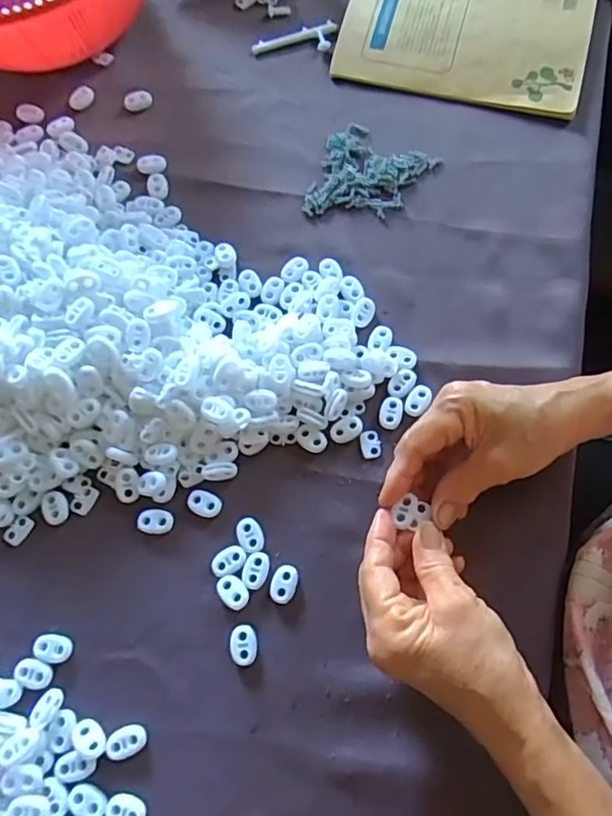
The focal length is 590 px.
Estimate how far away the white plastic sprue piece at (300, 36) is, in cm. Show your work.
Opposite edges: (251, 54), (338, 28)
Actual size ≈ 7.8 cm
Size in the image = sqrt((338 - 251)^2 + (54 - 28)^2) = 91 px
Distance from the camera = focal length * actual size / size in the image = 590 * 7.8 / 91 = 50.6 cm
